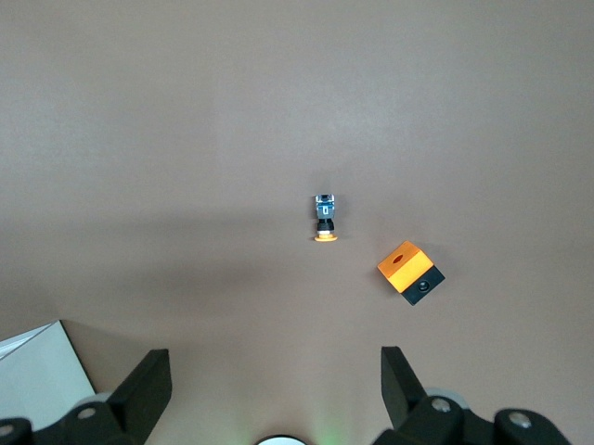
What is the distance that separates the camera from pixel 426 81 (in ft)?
1.950

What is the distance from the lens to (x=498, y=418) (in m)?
0.097

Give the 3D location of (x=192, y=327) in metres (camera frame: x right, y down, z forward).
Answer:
(-0.196, 0.192, 0.661)

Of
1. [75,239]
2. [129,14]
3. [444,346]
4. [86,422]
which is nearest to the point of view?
[86,422]

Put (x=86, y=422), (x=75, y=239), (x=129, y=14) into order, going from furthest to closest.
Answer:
(x=75, y=239) > (x=129, y=14) > (x=86, y=422)

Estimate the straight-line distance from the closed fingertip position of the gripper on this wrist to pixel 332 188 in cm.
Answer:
48.0

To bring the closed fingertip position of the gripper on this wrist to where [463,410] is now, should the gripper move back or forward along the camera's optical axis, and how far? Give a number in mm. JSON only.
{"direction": "back", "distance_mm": 59}

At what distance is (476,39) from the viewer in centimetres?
58.4

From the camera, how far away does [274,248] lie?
0.639m

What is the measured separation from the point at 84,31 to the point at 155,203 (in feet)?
0.962

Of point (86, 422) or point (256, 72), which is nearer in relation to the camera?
point (86, 422)

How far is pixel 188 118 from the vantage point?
0.596 m

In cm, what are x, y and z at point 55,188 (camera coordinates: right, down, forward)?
(-41.8, -6.1, 61.0)

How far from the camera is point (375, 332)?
0.672 meters

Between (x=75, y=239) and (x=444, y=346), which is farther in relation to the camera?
(x=444, y=346)

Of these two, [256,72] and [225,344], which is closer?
[256,72]

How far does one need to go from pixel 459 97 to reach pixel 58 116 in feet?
2.196

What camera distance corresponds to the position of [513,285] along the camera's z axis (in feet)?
2.171

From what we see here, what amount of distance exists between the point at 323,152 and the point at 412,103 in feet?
0.558

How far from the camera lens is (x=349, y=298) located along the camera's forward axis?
65.9 cm

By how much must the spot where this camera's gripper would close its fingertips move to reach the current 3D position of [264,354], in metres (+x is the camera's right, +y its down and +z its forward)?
(-0.053, 0.187, 0.511)

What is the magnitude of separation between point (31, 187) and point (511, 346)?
92.1 centimetres

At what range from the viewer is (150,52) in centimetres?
57.6

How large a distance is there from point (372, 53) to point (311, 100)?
0.125m

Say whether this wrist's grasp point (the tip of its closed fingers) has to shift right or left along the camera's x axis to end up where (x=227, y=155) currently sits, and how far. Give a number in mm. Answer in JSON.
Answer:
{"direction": "left", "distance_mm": 110}

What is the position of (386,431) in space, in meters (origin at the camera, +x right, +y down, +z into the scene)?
(0.021, 0.051, 0.087)

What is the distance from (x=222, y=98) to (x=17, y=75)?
13.06 inches
